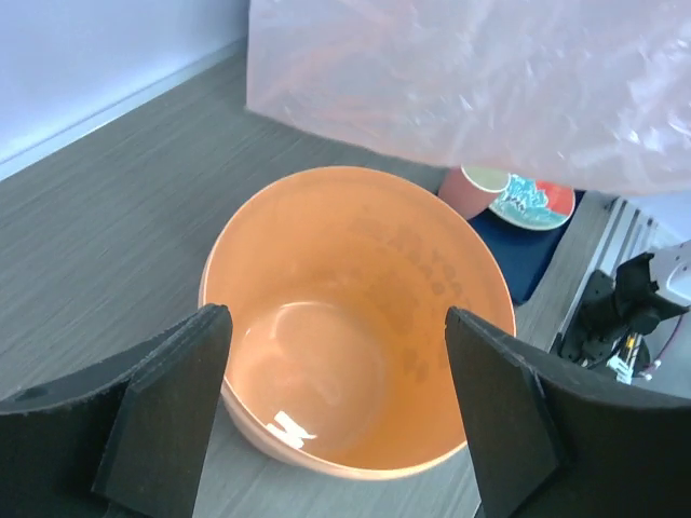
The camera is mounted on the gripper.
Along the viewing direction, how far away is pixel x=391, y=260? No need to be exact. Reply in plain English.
From where the picture was taken, pixel x=391, y=260 is about 44cm away.

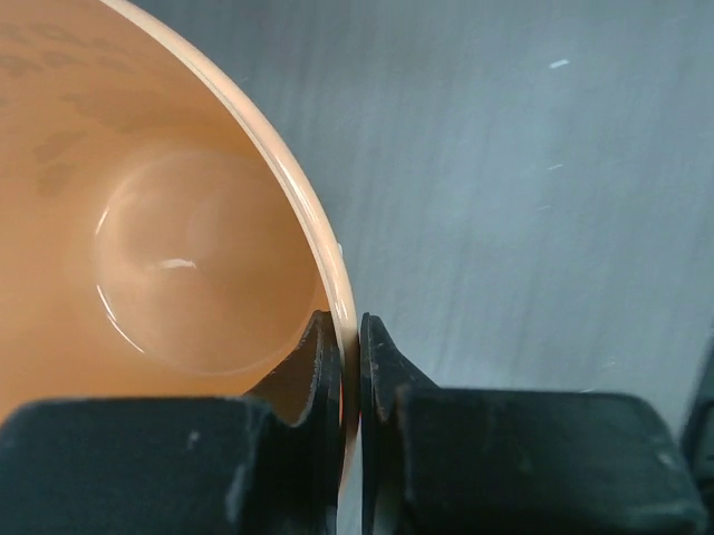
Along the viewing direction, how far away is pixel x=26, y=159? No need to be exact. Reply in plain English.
From where the picture was taken, pixel x=26, y=159 is about 16cm away.

